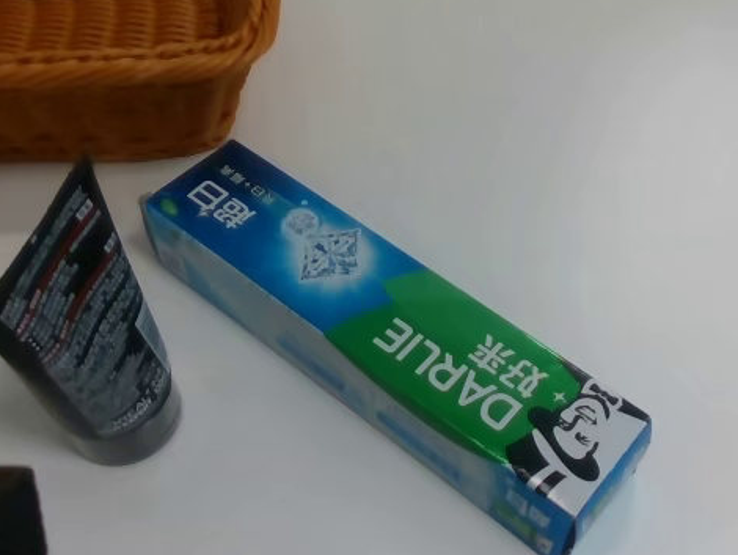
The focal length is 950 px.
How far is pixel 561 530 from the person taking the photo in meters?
0.353

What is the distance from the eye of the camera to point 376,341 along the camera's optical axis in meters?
0.389

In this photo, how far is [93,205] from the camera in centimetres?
34.4

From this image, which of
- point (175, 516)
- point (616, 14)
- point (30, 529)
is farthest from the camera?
point (616, 14)

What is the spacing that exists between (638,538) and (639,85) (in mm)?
274

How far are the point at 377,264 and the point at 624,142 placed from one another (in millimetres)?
184

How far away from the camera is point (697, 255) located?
1.543 ft

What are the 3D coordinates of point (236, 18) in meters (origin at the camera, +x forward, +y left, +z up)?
(0.482, 0.065, 0.128)

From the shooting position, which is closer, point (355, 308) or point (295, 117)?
point (355, 308)

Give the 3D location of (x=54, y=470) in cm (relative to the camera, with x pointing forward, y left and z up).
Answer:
(40.2, 12.9, -8.0)

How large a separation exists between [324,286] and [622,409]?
132mm

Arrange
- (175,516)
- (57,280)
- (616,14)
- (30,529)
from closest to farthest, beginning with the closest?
1. (30,529)
2. (57,280)
3. (175,516)
4. (616,14)

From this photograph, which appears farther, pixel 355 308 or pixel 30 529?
pixel 355 308

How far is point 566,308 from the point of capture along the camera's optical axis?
451mm

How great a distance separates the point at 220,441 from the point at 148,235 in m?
0.121

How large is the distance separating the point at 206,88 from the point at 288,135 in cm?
7.7

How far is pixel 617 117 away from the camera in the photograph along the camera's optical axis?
1.735 ft

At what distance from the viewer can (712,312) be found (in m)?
0.449

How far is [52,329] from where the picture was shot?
327 mm

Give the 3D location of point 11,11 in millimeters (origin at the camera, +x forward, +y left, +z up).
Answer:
(561, 202, 151)

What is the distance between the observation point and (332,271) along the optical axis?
41.1cm

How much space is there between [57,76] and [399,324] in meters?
0.182

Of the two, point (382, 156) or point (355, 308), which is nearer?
point (355, 308)
